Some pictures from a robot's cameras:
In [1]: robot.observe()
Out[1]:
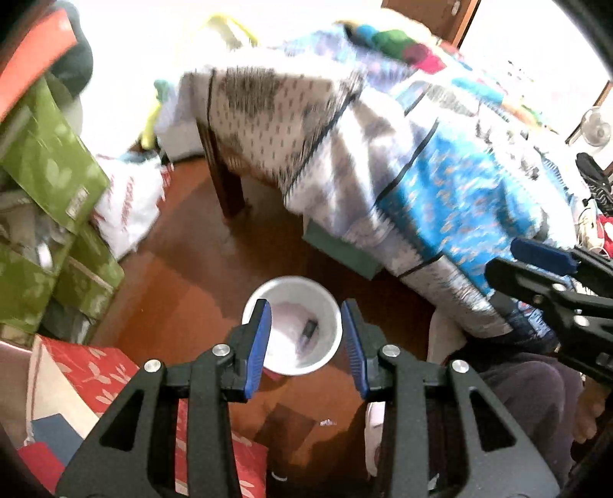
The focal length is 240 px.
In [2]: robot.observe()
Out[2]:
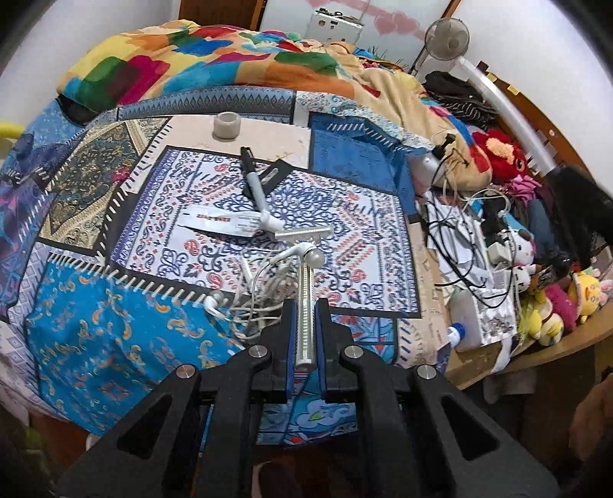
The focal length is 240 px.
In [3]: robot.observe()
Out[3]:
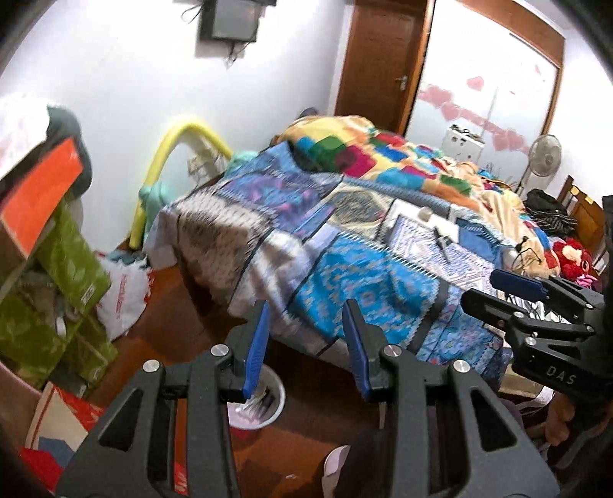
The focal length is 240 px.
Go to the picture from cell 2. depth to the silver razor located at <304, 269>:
0.14 m
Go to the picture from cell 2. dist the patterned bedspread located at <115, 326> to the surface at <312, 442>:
0.26 m
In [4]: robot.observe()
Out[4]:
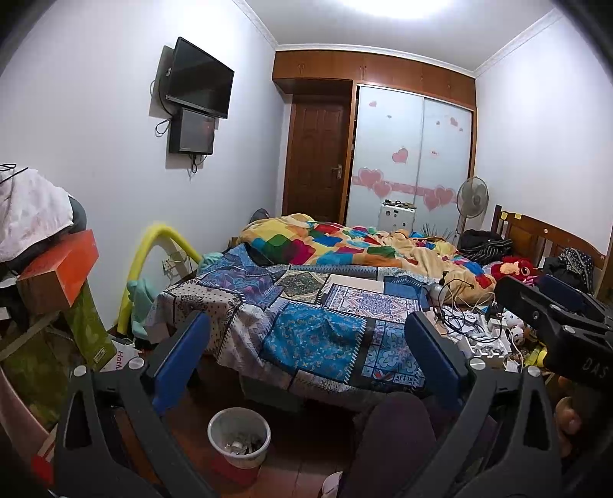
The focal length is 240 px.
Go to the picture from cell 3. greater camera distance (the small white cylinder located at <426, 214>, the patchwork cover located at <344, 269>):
the small white cylinder
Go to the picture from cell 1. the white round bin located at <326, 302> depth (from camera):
0.44 m
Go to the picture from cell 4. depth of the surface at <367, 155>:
2.37 m
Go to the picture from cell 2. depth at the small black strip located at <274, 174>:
0.26 m
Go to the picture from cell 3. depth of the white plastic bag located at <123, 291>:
0.63 m
